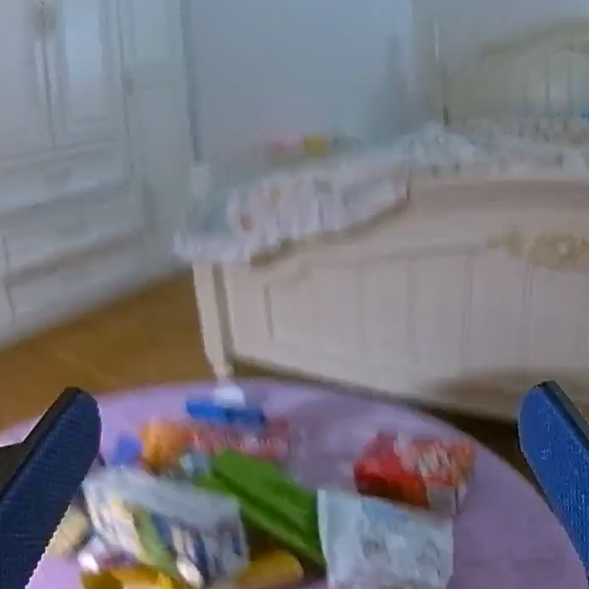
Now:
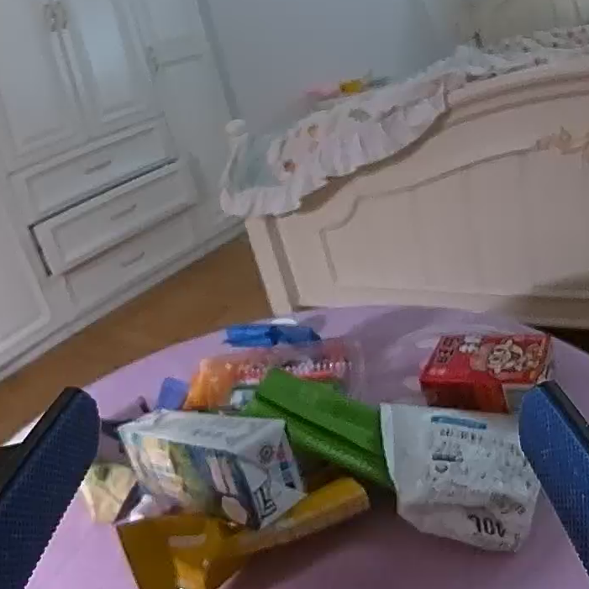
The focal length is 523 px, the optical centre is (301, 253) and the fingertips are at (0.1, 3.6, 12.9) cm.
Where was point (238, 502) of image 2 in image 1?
[194, 566]
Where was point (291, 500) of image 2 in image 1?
[237, 567]
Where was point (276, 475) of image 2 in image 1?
[227, 545]
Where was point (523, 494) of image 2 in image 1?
[434, 581]
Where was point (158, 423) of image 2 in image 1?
[120, 482]
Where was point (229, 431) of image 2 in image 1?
[190, 502]
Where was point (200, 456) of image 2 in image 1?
[164, 523]
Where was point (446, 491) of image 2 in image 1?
[370, 574]
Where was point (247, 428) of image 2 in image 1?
[205, 502]
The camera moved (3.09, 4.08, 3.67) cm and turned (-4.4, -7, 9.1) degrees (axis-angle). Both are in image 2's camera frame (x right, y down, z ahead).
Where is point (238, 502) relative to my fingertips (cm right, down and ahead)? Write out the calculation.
Same point in image 1: (194, 566)
Lens distortion: significant, but it mostly cancels in the depth
Corrected for the turn = (194, 566) rotated by (4.4, 7, -9.1) degrees = (307, 518)
Parallax in x = 307 - 238 = 69 px
Pixels from centre = 307 - 301 = 6 px
Depth = (focal length * move right - pixels from centre * move ahead) / parallax = (523 * 3.09 - 6 * 3.67) / 69 = (1616.07 - 22.02) / 69 = 1594.05 / 69 = 23.1 cm
Right of the camera: about -3.1 cm
Down from the camera: about 12.0 cm
From the fingertips = (right, down, depth) - fingertips = (-3.1, 12.0, 23.1) - (0.1, 3.6, 12.9) = (-3.2, 8.4, 10.2) cm
Is that point where the fingertips would close? no
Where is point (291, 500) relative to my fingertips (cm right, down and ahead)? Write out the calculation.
Same point in image 1: (237, 567)
Lens distortion: significant, but it mostly cancels in the depth
Corrected for the turn = (237, 567) rotated by (4.4, 7, -9.1) degrees = (347, 515)
Parallax in x = 347 - 291 = 56 px
Pixels from centre = 347 - 301 = 46 px
Depth = (focal length * move right - pixels from centre * move ahead) / parallax = (523 * 3.09 - 46 * 3.67) / 56 = (1616.07 - 168.82) / 56 = 1447.25 / 56 = 25.8 cm
Right of the camera: about -0.5 cm
Down from the camera: about 13.2 cm
From the fingertips = (right, down, depth) - fingertips = (-0.5, 13.2, 25.8) - (0.1, 3.6, 12.9) = (-0.6, 9.6, 12.9) cm
Is that point where the fingertips would close? no
